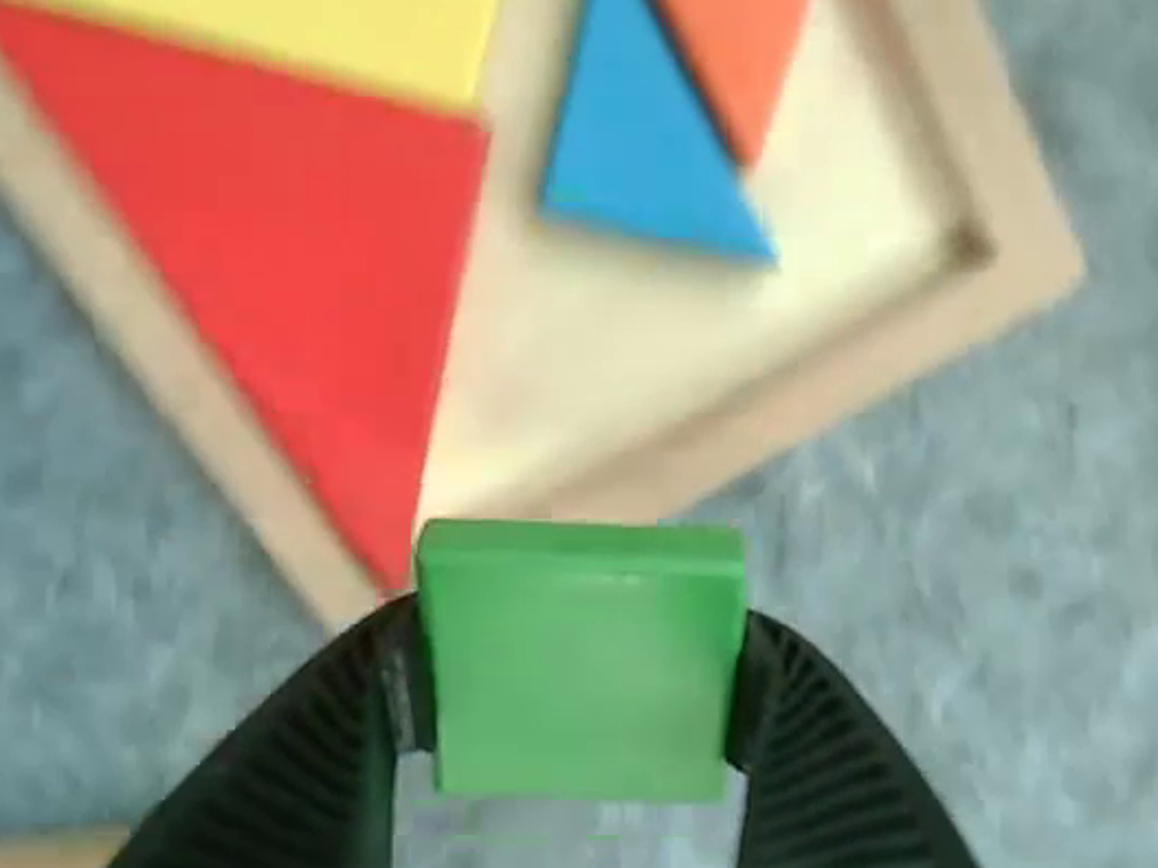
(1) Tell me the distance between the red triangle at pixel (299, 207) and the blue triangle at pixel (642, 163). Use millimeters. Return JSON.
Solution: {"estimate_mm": 46}
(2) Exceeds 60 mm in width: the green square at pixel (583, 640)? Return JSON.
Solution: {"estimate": false}
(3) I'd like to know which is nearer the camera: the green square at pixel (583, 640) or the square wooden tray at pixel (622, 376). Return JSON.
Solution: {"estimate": "green square"}
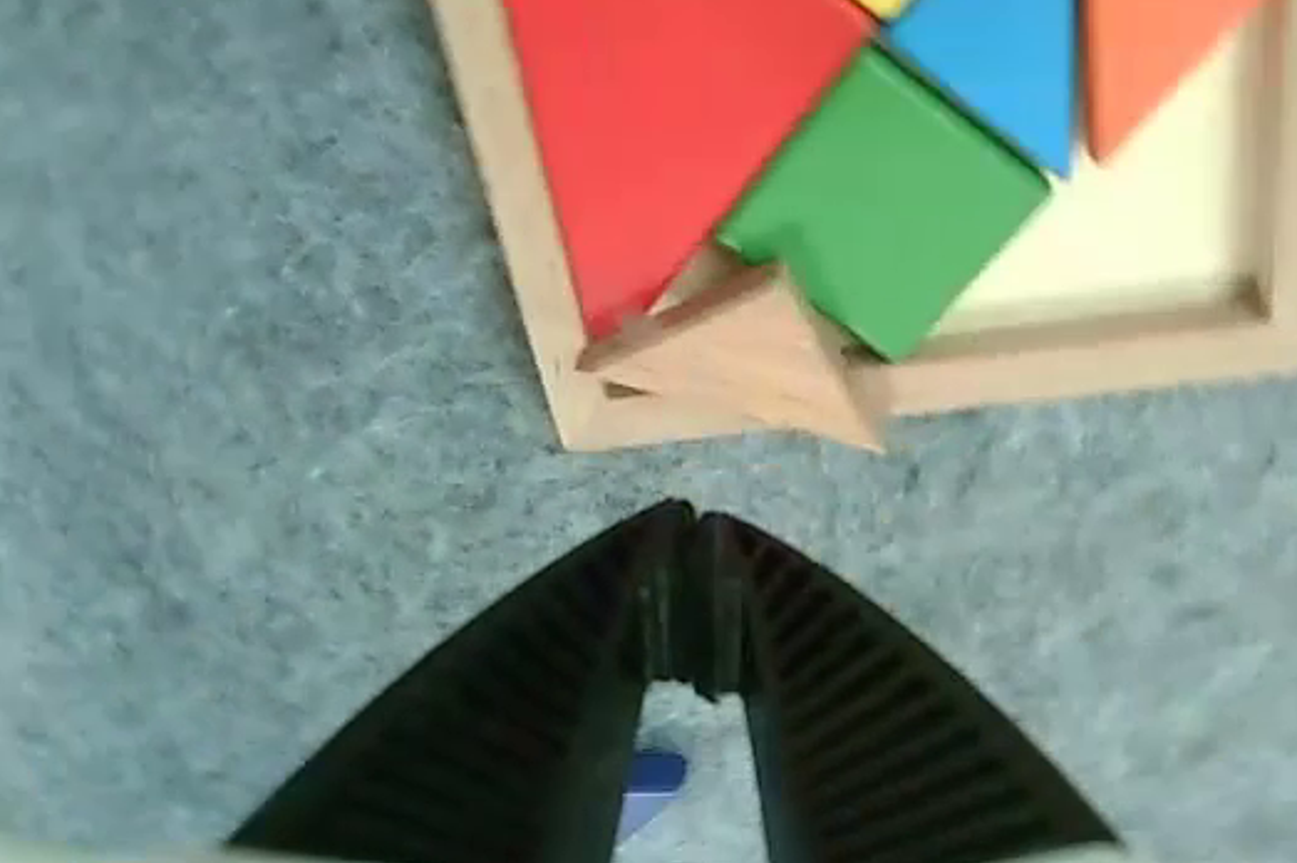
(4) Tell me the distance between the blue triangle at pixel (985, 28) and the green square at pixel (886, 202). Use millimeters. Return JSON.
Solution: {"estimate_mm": 27}
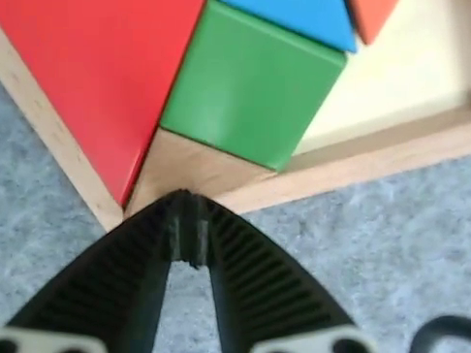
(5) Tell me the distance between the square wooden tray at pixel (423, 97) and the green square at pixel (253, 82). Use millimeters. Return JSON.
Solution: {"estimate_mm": 45}
